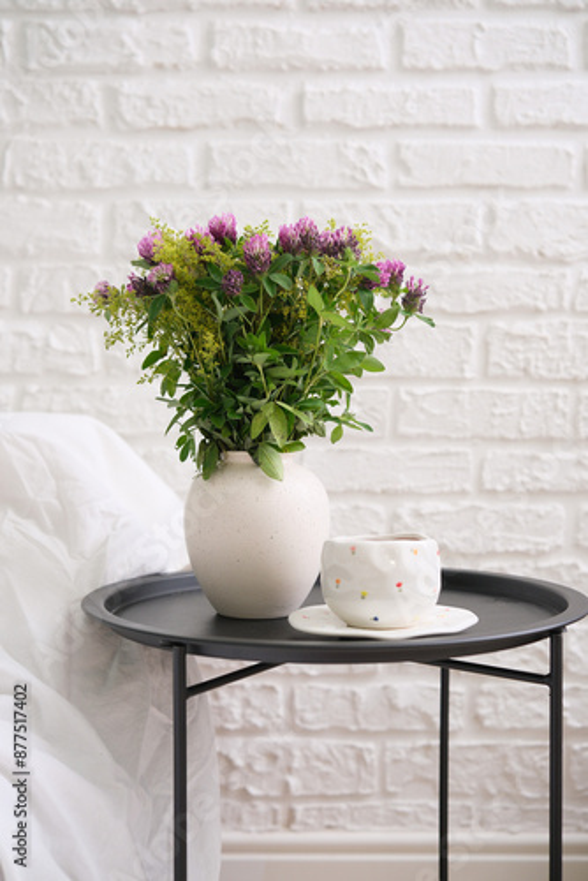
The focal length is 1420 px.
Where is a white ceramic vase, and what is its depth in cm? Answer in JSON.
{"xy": [256, 536], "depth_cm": 122.6}
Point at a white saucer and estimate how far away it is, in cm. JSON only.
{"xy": [340, 628], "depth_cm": 116.9}
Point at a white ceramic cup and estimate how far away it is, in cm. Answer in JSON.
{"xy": [381, 578], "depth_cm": 115.5}
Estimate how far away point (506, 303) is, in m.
1.64
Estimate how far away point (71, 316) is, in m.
1.64
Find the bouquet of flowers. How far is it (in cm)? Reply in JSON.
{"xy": [256, 330], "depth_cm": 122.8}
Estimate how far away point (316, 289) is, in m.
1.18
